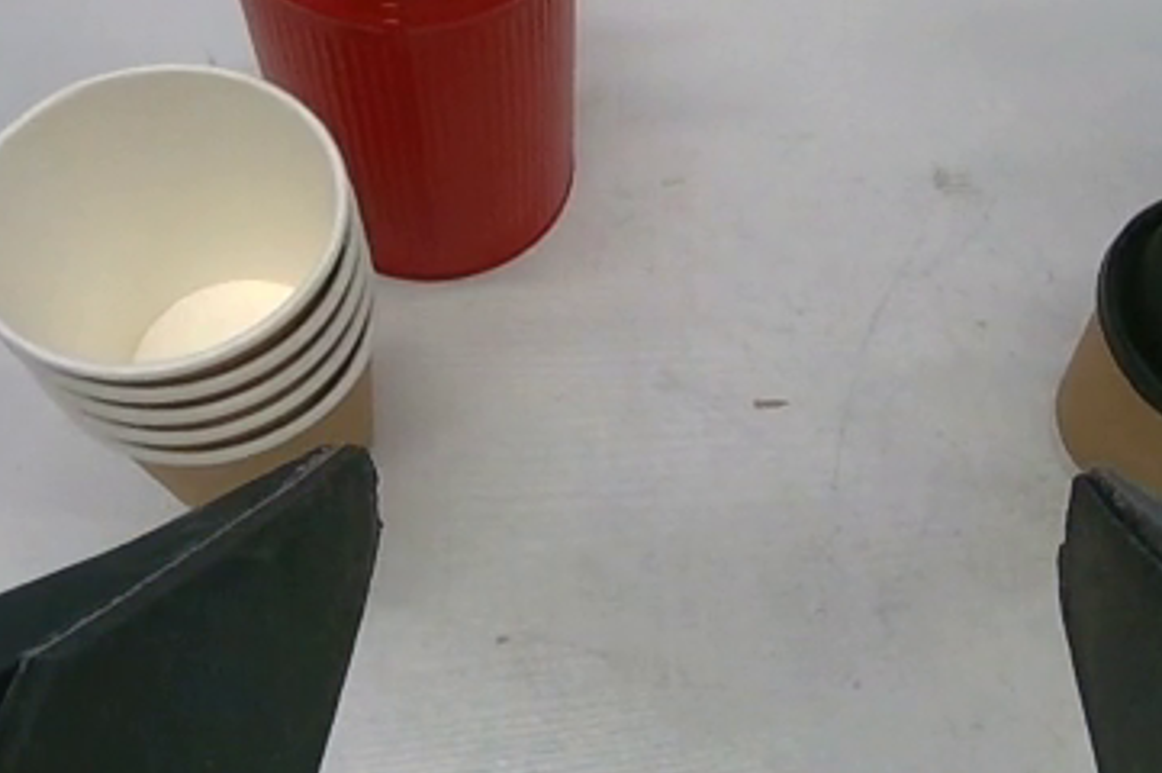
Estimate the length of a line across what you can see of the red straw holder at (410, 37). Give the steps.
Actual span ≈ 9.8 cm
Opposite edges: (247, 22), (576, 30)
Apparent span = √((576 − 247)² + (30 − 22)²) = 329 px
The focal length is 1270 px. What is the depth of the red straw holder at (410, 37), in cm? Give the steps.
Distance from the camera = focal length × actual span / apparent span = 1270 × 9.8 / 329 = 37.8 cm
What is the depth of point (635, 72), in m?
0.523
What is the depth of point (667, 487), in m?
0.433
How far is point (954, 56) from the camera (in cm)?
55.0
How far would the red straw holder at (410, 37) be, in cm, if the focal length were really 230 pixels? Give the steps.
Distance from the camera = focal length × actual span / apparent span = 230 × 9.8 / 329 = 6.9 cm
